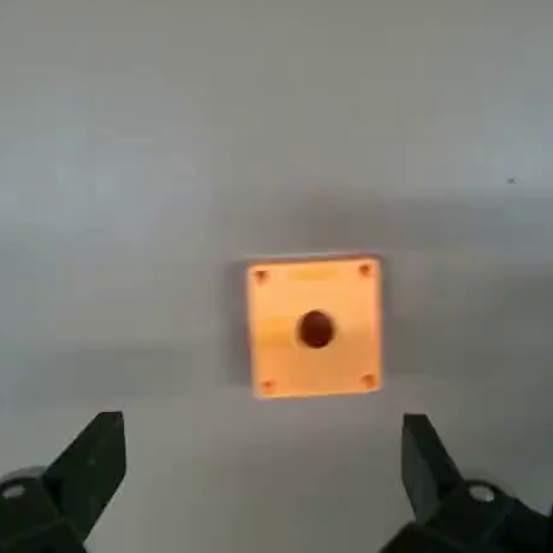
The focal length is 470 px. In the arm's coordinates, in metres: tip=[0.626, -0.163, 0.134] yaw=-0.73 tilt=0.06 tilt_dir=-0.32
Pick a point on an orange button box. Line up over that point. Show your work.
Orange button box: pixel (314, 328)
Where the gripper would land: (269, 339)
Offset right in the picture ≈ 0.025 m
Offset up in the picture ≈ 0.005 m
Picture right, in the arm's axes = (cos(yaw), sin(yaw)) = (cos(-0.73), sin(-0.73)) = (0.745, -0.667)
Picture up, in the arm's axes = (-sin(yaw), cos(yaw)) = (0.667, 0.745)
Move = offset right × picture right + offset up × picture up = 0.025 × (0.745, -0.667) + 0.005 × (0.667, 0.745) = (0.022, -0.013) m
Goal = tip + move = (0.626, -0.163) + (0.022, -0.013) = (0.648, -0.176) m
Distance to move = √(0.022² + (-0.013)²) = 0.026 m
Already lined up (within 0.02 m)? 0.026 ≥ 0.02, so no
